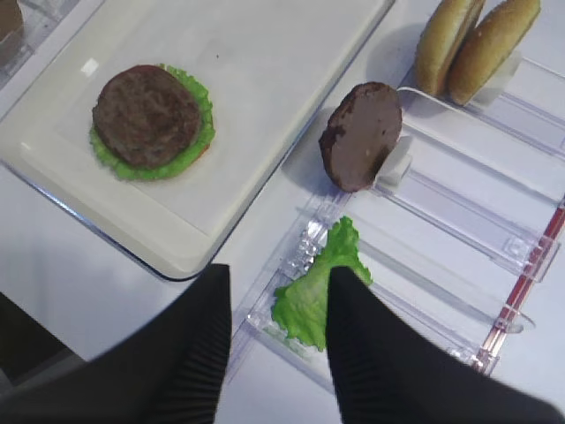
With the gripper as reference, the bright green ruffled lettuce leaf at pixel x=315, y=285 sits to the right.
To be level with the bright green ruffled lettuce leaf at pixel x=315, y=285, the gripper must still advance 15.6 centimeters.
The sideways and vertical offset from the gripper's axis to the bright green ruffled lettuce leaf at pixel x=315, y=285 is 2.3 centimeters right and 10.2 centimeters down.
